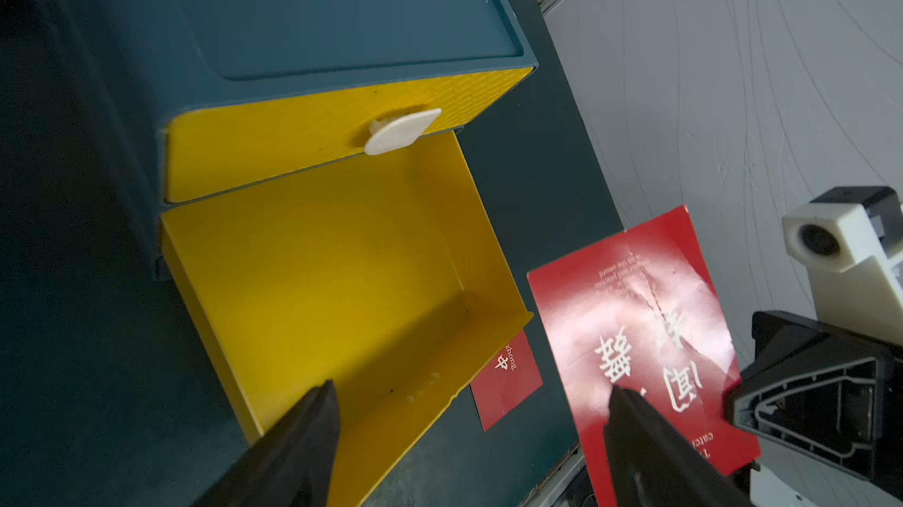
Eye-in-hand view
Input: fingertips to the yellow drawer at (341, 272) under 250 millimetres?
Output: Yep
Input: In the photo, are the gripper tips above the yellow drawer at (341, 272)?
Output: Nope
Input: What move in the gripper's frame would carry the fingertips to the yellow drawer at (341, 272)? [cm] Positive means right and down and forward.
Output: (-9.4, 6.6, 14.5)
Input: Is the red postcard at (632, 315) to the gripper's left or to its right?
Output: right
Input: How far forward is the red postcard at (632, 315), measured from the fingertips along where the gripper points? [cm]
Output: 10.0
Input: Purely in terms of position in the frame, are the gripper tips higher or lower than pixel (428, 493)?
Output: Higher
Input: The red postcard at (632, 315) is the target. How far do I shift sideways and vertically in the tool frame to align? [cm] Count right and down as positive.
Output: (9.2, 6.2)
